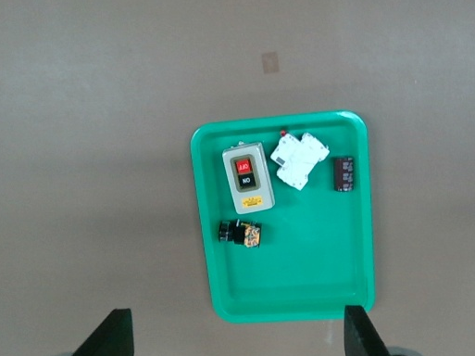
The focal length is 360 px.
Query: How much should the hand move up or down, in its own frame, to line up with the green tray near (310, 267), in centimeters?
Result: down: 12.3
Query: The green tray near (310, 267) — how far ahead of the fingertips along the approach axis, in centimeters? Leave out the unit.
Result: 42.1
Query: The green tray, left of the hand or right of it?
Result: right
